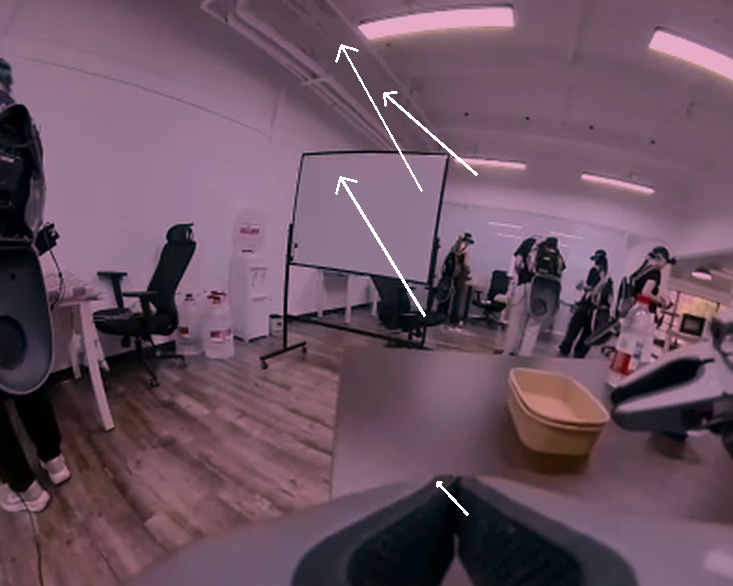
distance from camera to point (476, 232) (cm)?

Point (476, 232) sits about 533 cm away.

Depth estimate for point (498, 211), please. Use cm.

Point (498, 211) sits about 510 cm away.

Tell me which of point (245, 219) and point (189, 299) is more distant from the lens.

Point (245, 219).

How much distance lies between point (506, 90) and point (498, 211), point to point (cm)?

221 cm or so.

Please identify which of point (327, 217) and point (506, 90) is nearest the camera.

Point (327, 217), I think.

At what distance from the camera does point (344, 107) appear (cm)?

I'd estimate 367 cm.

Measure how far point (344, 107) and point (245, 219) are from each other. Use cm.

About 200 cm, straight-line.

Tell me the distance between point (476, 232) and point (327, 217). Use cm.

~390 cm

